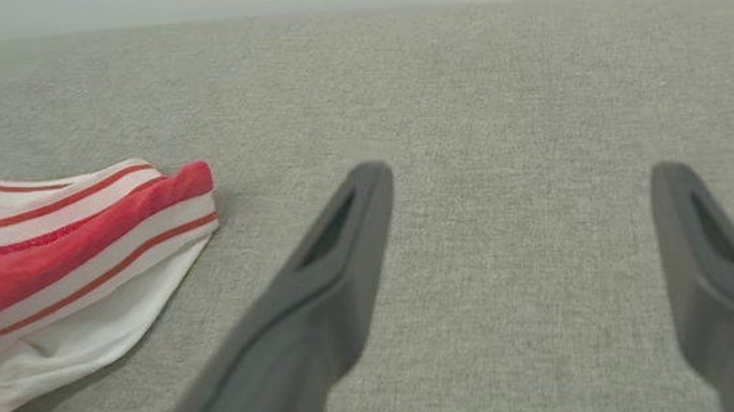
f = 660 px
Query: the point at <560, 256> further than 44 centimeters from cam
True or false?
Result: false
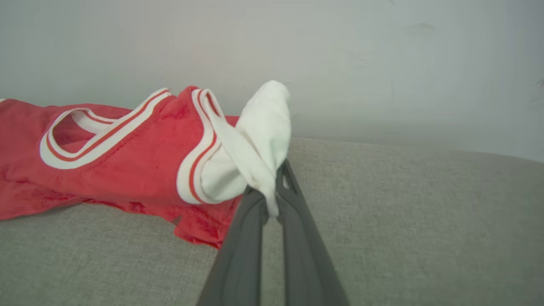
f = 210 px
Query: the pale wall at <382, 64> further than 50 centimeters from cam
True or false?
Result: false
